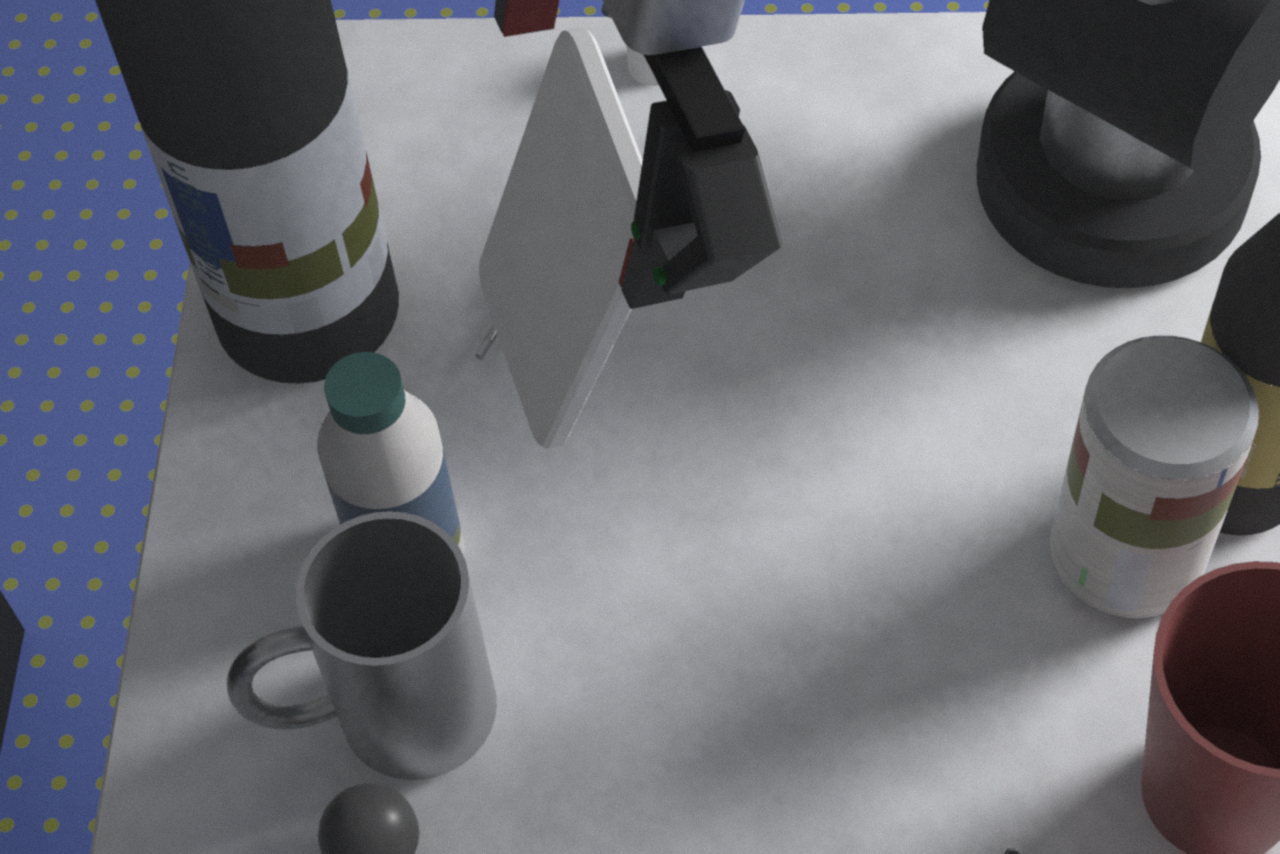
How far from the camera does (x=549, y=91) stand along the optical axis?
598 millimetres

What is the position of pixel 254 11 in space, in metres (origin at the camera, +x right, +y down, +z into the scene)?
(-0.143, -0.154, 0.802)

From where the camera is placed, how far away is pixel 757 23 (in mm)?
1104

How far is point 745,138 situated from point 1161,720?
36.2 cm

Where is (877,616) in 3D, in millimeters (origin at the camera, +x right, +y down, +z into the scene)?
(101, 81, 919)

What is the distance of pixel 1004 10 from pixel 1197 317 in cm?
17.6

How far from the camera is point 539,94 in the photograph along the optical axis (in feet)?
1.99

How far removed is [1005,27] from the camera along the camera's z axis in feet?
3.06

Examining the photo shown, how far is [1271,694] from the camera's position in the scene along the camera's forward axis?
2.793 ft

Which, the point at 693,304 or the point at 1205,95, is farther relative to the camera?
the point at 693,304

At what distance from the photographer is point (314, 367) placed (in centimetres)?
98.7

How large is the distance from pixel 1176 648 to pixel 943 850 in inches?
4.99

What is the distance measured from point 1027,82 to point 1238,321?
0.24m

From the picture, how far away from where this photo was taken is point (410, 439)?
851mm

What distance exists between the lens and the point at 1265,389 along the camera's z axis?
84.1cm

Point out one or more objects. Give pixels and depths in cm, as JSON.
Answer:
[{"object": "ball", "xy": [368, 822], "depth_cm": 83.7}, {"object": "bottle", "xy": [383, 446], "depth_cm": 84.4}]

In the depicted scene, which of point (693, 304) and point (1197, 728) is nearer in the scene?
point (1197, 728)
